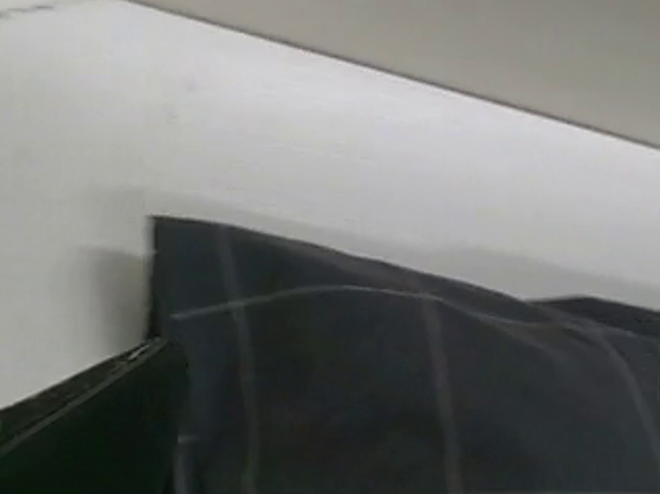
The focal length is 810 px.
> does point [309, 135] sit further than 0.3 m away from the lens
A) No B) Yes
B
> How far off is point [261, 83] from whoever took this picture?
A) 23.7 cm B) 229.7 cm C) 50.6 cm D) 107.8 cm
C
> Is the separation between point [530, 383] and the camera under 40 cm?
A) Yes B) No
A
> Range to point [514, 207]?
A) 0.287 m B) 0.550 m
B
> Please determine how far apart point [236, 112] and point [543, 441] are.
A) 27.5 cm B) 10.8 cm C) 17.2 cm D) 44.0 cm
A
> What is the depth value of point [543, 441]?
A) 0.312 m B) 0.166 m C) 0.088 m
A
